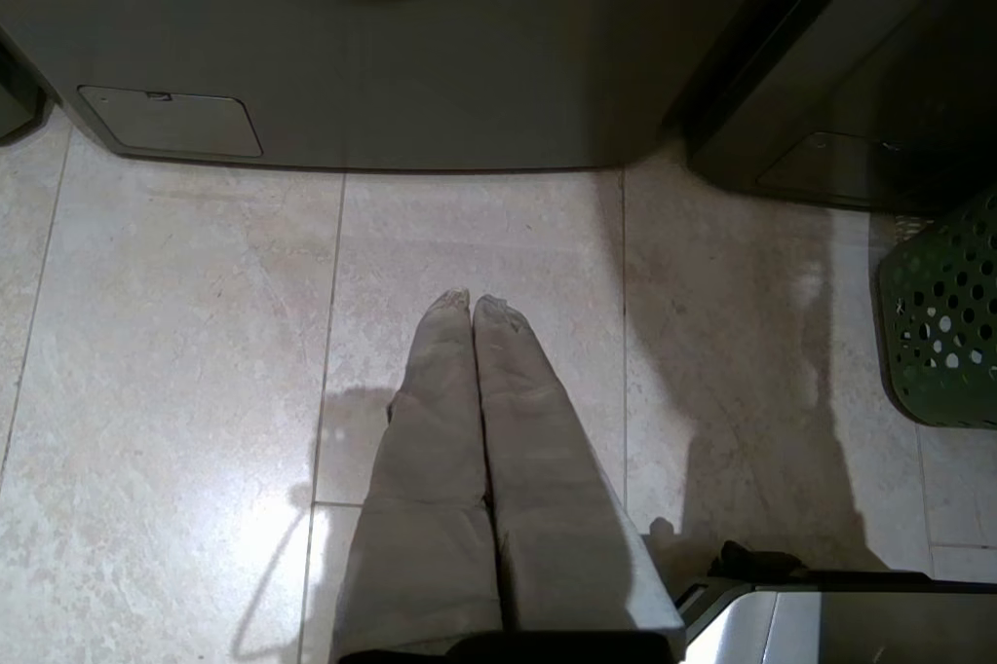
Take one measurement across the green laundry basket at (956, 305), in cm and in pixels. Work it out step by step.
True size: about 21.3 cm
Opposite edges: (956, 210), (956, 425)
Apparent size = 425 - 210 = 215 px
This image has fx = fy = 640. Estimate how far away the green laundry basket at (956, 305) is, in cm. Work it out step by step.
Distance from the camera = focal length * true size / apparent size = 640 * 21.3 / 215 = 63.4 cm
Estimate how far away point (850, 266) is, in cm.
73.5
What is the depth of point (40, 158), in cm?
74.3
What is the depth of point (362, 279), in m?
0.73
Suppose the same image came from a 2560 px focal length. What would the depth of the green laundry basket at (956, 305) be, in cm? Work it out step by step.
Distance from the camera = focal length * true size / apparent size = 2560 * 21.3 / 215 = 253.6 cm
